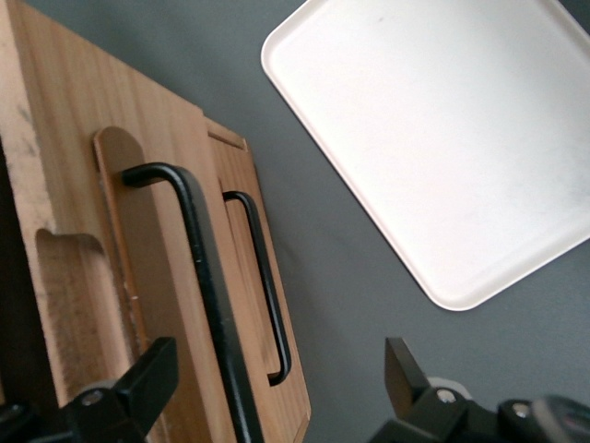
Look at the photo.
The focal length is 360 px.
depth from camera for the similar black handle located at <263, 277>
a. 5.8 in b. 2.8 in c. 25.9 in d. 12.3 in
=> d
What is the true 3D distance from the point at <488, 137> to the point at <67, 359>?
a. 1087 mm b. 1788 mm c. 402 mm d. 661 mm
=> c
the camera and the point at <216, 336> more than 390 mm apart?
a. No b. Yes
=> a
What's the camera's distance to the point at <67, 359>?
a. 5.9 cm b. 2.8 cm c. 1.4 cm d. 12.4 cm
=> d
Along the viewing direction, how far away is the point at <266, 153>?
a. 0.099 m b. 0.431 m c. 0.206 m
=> b
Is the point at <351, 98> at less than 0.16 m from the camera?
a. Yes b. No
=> b
